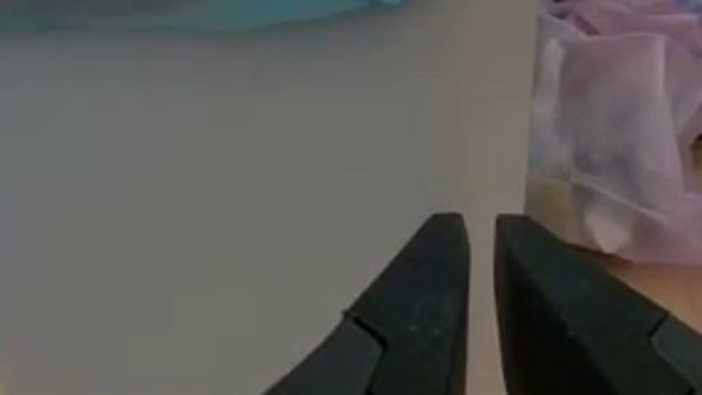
Input: Tell me how far into the scene pixel <78, 167> sits, measured from the camera. In inches, please. A rough figure will do.
Output: 9 in.
Input: Could you work out the distance between pixel <142, 264> and pixel <417, 152> (inches)? A rough figure will do.
Output: Estimated: 4 in.
Input: Estimate the distance that separates pixel <685, 274> and pixel <88, 157>. In inches, please. A rough figure will do.
Output: About 15 in, straight-line.
Input: Which object, pixel <417, 152> or pixel <142, 264>, has more distance to the camera?
Output: The more distant is pixel <142, 264>.
Input: I need to know: is pixel <685, 274> over 39 in from the camera?
Output: No
